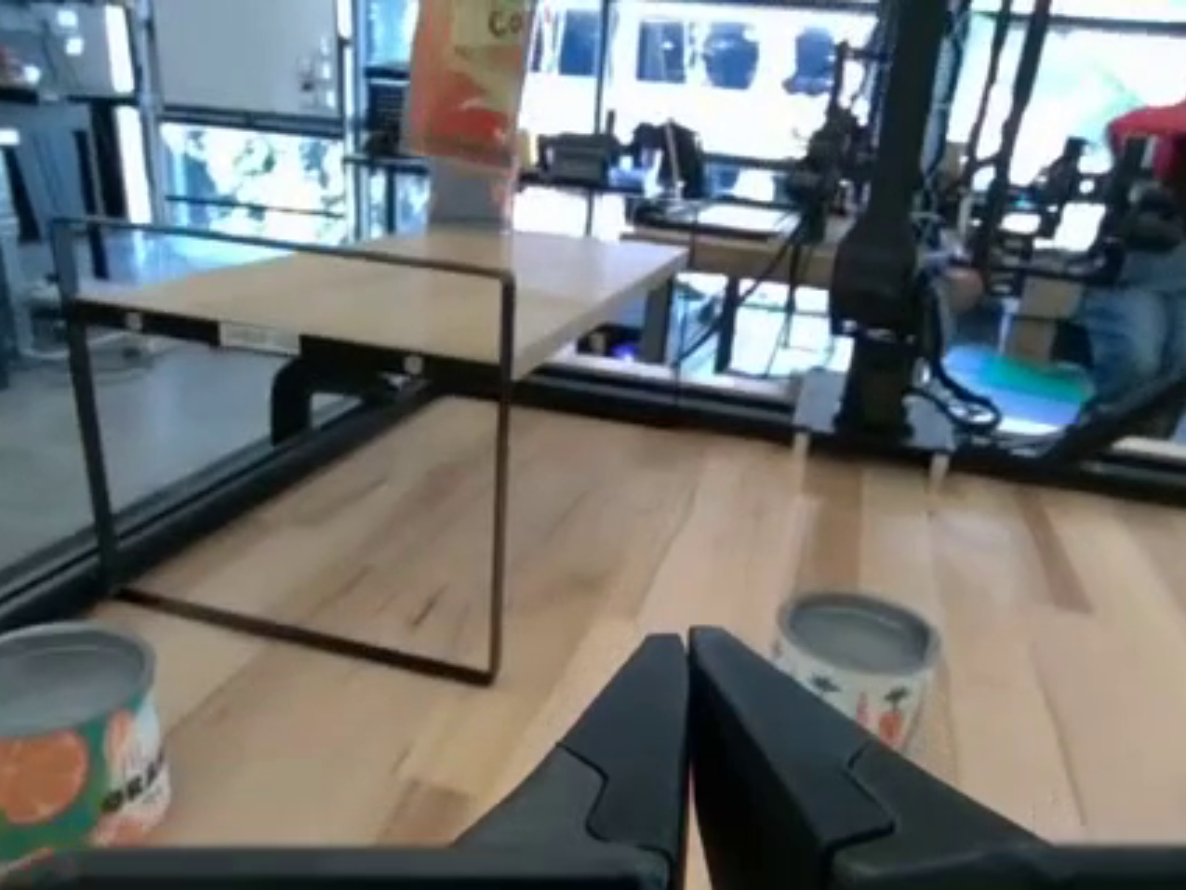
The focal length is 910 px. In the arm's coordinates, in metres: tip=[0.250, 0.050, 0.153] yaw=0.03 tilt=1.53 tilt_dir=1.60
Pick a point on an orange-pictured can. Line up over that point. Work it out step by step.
Orange-pictured can: pixel (46, 740)
Going straight down, the gripper lands: below the picture
Offset right in the picture ≈ -0.170 m
Offset up in the picture ≈ 0.135 m
Picture right, in the arm's axes = (cos(yaw), sin(yaw)) = (cos(0.03), sin(0.03)) = (1.000, 0.030)
Picture up, in the arm's axes = (-sin(yaw), cos(yaw)) = (-0.030, 1.000)
Move = offset right * picture right + offset up * picture up = -0.170 * (1.000, 0.030) + 0.135 * (-0.030, 1.000) = (-0.174, 0.130) m
New position = tip + move = (0.250, 0.050) + (-0.174, 0.130) = (0.076, 0.180) m
Distance to move = sqrt((-0.174)^2 + 0.130^2) = 0.217 m
Lined up before moving (within 0.02 m)? 0.217 >= 0.02, so no
